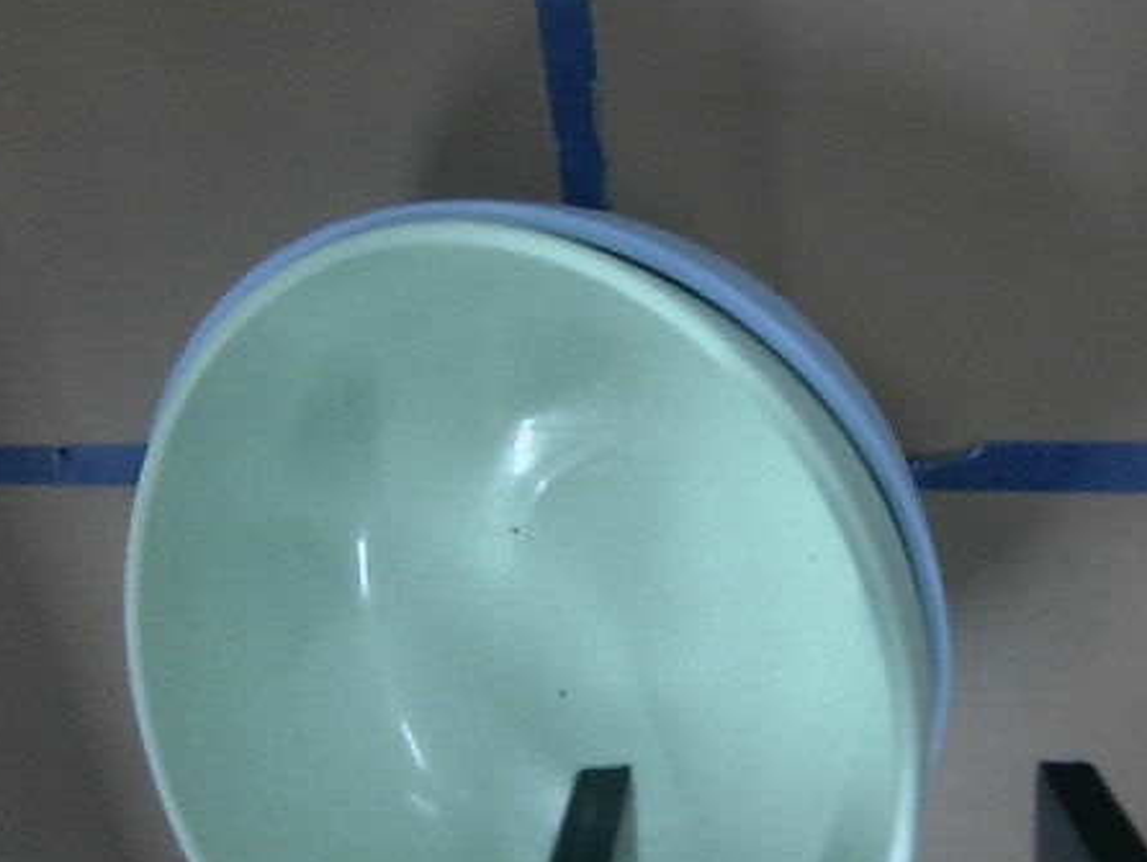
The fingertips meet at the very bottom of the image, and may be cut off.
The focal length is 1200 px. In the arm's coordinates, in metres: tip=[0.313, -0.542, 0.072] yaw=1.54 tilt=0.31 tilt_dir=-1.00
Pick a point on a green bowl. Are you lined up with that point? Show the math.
Green bowl: at (492, 526)
Going straight down, the gripper lands at: (885, 663)
Gap right in the picture ≈ -0.074 m
Gap up in the picture ≈ 0.017 m
Picture right, in the arm's axes = (cos(yaw), sin(yaw)) = (cos(1.54), sin(1.54)) = (0.031, 1.000)
Picture up, in the arm's axes = (-sin(yaw), cos(yaw)) = (-1.000, 0.031)
Move = gap right × picture right + gap up × picture up = -0.074 × (0.031, 1.000) + 0.017 × (-1.000, 0.031) = (-0.019, -0.073) m
Target = tip + move = (0.313, -0.542) + (-0.019, -0.073) = (0.294, -0.615) m
Length of the move = √((-0.019)² + (-0.073)²) = 0.075 m
Lined up (within 0.02 m)? 0.075 ≥ 0.02, so no
